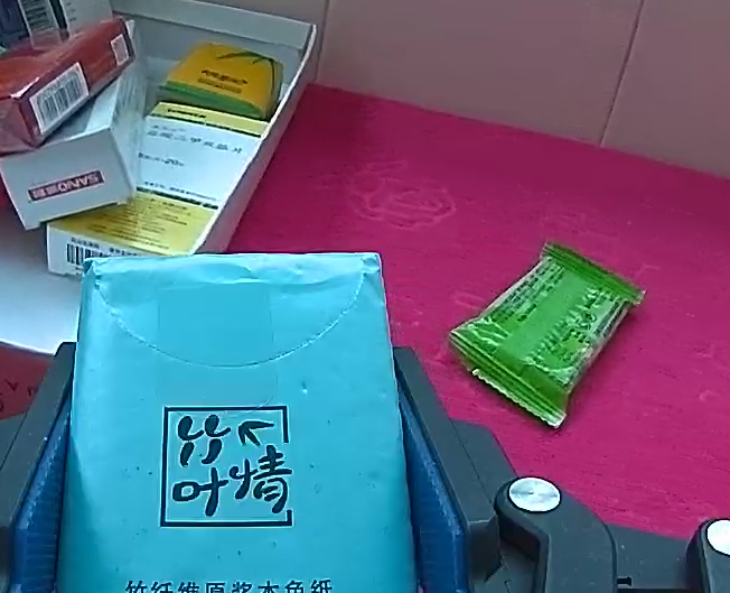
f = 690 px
Prompt: Of the two, point column 640, row 491 and point column 323, row 15, which one is farther back? Format: JSON
Response: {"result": "point column 323, row 15"}

Prompt: I want to know how far point column 318, row 494 is from the camera. [cm] Format: JSON
Response: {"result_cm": 9.1}

Prompt: Which is closer: point column 524, row 160, point column 319, row 572? Format: JSON
Response: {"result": "point column 319, row 572"}

Prompt: From this vantage point, how far off is point column 215, row 491? [cm] Format: JSON
Response: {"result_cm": 8.8}

Prompt: Estimate the camera's range to point column 171, row 589. [cm] Format: JSON
Response: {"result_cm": 8.0}

